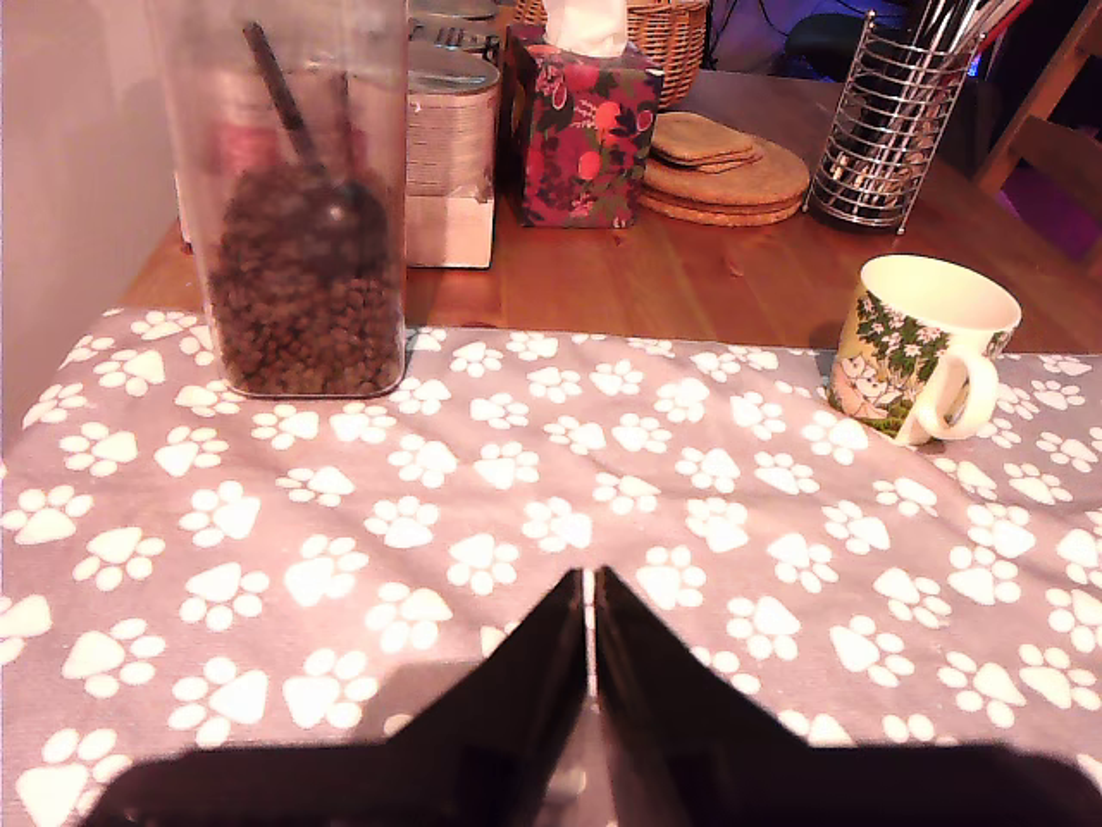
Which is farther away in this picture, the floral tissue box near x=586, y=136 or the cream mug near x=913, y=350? the floral tissue box
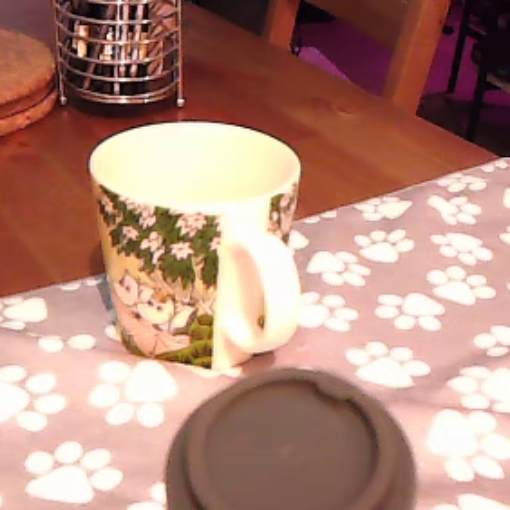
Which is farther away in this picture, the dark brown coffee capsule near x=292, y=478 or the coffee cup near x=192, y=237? the coffee cup
